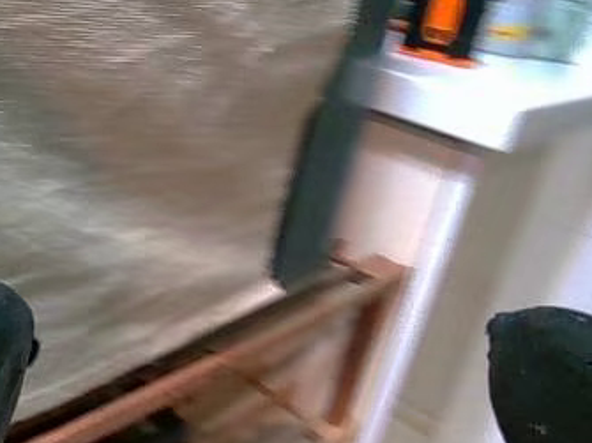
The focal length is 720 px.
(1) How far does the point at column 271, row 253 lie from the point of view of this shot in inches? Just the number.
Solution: 18
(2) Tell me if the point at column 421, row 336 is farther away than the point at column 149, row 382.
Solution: Yes.
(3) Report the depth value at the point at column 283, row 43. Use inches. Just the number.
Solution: 14
